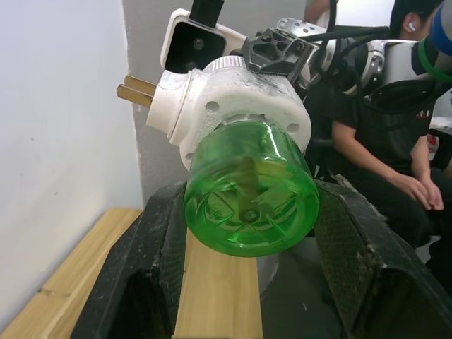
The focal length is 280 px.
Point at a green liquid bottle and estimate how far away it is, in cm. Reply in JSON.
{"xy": [251, 198], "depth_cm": 8.7}
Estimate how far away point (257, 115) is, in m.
0.11
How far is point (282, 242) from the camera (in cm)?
9.5
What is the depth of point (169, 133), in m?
0.12
